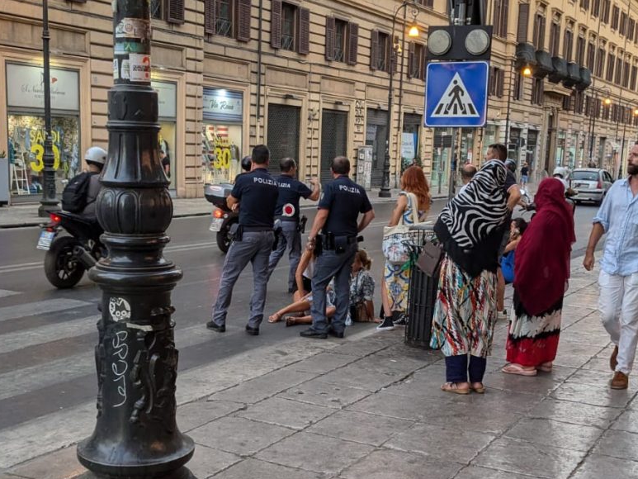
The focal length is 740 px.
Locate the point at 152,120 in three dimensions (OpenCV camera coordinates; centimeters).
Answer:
(-74, -53, 323)

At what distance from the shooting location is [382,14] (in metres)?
35.1

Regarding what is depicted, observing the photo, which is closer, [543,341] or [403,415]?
[403,415]

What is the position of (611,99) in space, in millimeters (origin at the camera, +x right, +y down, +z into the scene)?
(28292, -13551, 71663)

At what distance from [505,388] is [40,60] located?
18129mm

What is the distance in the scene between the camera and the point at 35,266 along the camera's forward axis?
36.2ft

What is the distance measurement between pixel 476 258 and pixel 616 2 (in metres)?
73.8

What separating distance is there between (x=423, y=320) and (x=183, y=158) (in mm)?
19439

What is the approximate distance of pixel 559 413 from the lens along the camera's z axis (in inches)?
201

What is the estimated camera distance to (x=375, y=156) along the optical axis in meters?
37.2

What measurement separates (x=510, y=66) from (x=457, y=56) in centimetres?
4475

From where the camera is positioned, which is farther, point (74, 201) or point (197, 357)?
point (74, 201)

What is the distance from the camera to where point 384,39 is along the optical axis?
35991 millimetres

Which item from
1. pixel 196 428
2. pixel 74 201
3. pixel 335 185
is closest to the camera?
pixel 196 428

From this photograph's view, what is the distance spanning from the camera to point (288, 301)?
9487 mm

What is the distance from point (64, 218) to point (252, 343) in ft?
12.0

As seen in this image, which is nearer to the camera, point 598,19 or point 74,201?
point 74,201

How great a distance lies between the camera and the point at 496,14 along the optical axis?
46.4 m

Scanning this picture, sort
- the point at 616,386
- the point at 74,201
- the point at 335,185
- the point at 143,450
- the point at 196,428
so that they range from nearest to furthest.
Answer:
the point at 143,450 → the point at 196,428 → the point at 616,386 → the point at 335,185 → the point at 74,201

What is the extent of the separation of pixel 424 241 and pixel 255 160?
6.43 feet

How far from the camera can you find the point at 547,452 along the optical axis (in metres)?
4.37

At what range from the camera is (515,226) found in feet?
28.2

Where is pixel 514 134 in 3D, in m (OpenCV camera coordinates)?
(13.69, -7.37, 51.70)
